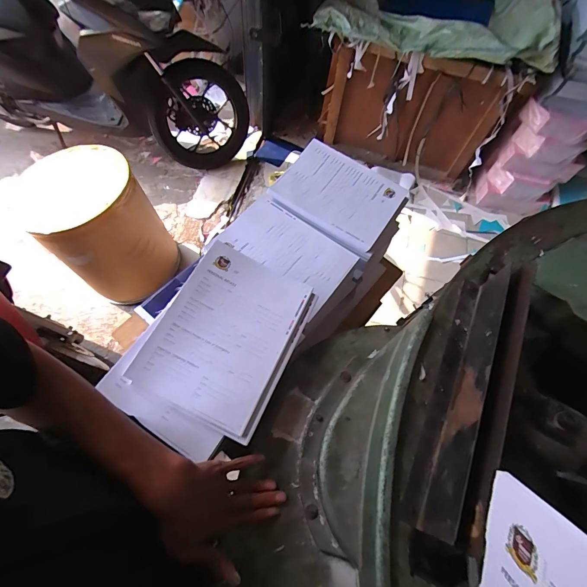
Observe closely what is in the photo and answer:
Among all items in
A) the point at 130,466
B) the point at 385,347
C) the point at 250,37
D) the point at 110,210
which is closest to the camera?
the point at 130,466

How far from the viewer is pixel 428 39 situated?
137.1 cm

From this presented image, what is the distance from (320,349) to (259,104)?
175.0 centimetres

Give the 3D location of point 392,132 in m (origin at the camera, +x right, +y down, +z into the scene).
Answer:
(0.520, -0.850, 1.775)

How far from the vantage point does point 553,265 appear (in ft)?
1.87

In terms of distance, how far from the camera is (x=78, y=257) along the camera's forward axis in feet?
3.96

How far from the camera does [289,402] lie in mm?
524

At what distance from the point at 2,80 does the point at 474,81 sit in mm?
2347

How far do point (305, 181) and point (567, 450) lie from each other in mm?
631

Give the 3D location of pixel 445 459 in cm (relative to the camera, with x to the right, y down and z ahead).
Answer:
(18.1, 19.9, 40.4)

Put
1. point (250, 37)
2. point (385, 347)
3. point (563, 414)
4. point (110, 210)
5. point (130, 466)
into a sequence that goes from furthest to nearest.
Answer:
point (250, 37)
point (110, 210)
point (385, 347)
point (563, 414)
point (130, 466)

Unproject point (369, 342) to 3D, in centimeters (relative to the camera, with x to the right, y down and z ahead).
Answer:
(12.9, 8.3, 57.1)

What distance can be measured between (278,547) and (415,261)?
153.9 cm

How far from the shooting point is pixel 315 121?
1.93 meters

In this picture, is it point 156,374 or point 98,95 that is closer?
point 156,374

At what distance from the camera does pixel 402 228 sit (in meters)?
1.81

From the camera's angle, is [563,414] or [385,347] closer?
[563,414]

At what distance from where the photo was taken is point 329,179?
74.8 cm

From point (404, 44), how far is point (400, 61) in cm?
5.9

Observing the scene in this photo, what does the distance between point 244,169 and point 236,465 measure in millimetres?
1756

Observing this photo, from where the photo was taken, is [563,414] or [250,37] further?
[250,37]

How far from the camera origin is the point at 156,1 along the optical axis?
138.6 centimetres

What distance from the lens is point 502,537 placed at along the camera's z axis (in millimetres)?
217
